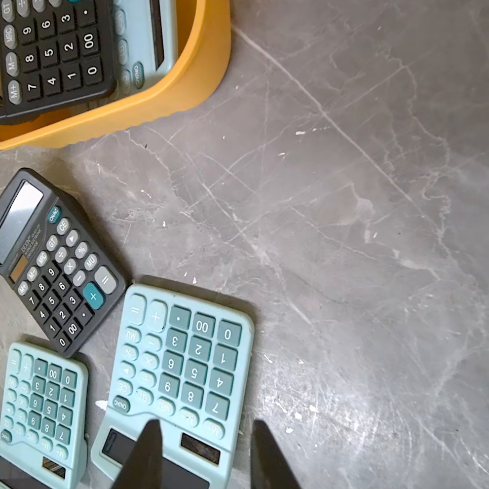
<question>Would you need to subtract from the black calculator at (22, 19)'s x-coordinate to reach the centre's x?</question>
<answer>no</answer>
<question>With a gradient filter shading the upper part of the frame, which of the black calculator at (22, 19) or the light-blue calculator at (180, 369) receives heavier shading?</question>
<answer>the black calculator</answer>
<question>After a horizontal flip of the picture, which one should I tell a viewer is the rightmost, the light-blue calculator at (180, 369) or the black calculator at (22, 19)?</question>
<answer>the black calculator</answer>
